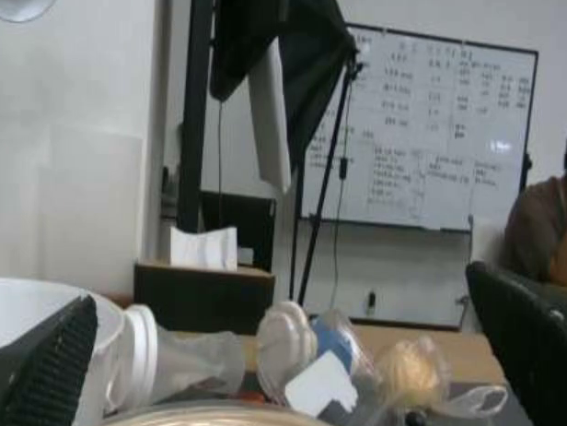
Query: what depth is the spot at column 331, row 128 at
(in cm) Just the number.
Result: 268.1
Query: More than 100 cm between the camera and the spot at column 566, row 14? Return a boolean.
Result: True
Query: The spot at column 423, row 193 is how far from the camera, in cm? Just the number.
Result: 281.5
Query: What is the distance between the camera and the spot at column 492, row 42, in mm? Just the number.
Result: 2884
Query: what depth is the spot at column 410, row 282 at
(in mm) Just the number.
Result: 3157
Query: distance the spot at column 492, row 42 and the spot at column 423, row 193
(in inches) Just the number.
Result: 31.6
